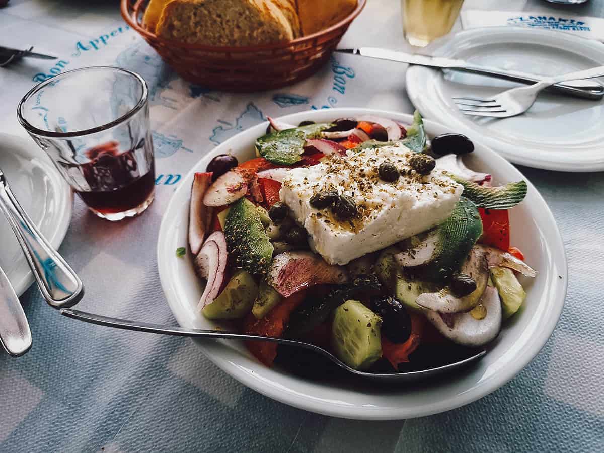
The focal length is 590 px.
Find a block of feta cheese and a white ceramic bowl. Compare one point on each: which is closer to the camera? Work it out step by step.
Block of feta cheese: at (369, 200), depth ≈ 28.9 cm
White ceramic bowl: at (369, 395), depth ≈ 24.4 cm
Depths: 24.4 < 28.9
Closer: white ceramic bowl
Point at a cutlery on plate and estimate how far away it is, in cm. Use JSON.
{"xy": [259, 338], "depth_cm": 25.7}
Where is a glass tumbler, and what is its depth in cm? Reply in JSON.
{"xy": [96, 136], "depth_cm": 33.7}
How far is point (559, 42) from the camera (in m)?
0.476
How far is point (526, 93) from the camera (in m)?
0.416
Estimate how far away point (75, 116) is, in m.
0.400
